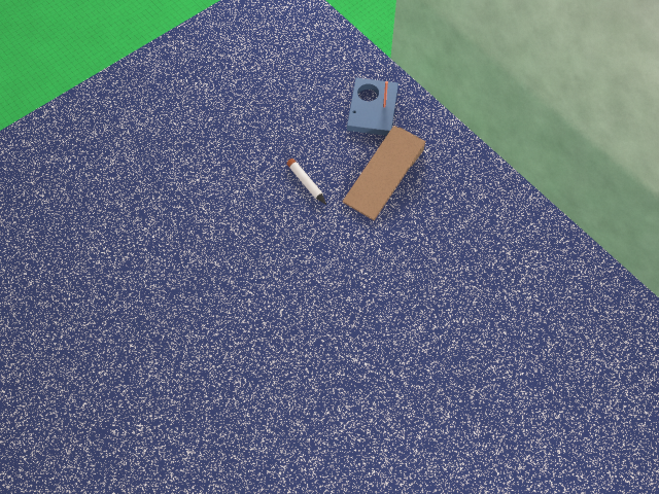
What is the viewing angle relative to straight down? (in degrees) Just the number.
26
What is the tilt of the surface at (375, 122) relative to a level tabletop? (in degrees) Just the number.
1
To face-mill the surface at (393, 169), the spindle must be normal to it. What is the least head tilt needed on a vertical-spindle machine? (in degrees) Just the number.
12
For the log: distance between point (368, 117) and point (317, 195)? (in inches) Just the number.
7
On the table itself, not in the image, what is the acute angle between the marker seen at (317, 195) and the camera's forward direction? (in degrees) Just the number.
35
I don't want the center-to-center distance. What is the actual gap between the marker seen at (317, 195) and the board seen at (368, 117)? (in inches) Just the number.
4
